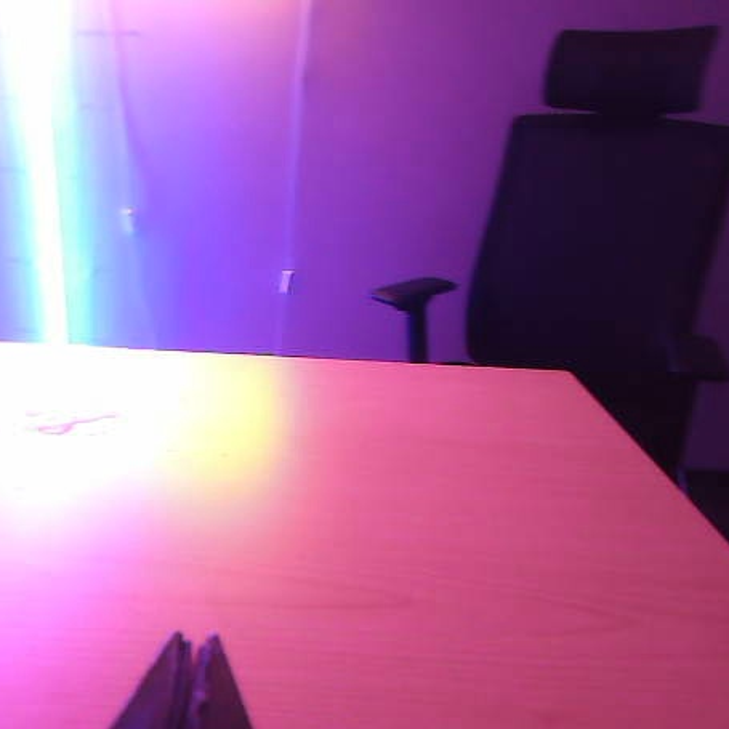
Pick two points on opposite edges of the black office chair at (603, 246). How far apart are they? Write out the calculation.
True size ≈ 42.0 cm
Opposite edges: (484, 240), (711, 252)
Size in pixels = √((711 − 484)² + (252 − 240)²) = 227 px
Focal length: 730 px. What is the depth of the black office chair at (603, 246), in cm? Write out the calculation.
Distance = focal length × true size / size in pixels = 730 × 42.0 / 227 = 135.1 cm
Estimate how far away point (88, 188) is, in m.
1.777
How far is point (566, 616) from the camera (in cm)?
38.8
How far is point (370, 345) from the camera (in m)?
1.873
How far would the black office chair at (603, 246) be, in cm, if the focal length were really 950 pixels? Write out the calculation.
Distance = focal length × true size / size in pixels = 950 × 42.0 / 227 = 175.8 cm
